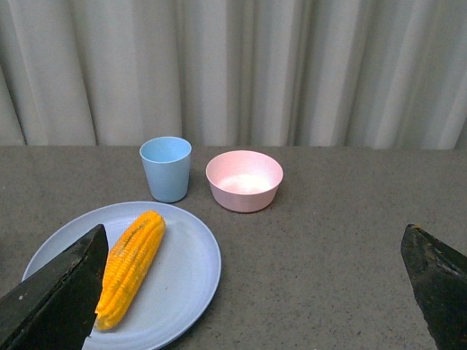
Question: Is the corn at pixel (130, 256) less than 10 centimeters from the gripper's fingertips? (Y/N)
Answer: N.

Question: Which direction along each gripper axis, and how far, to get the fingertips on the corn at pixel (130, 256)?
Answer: 10.6 centimeters to the left, 22.8 centimeters down, 21.0 centimeters forward.

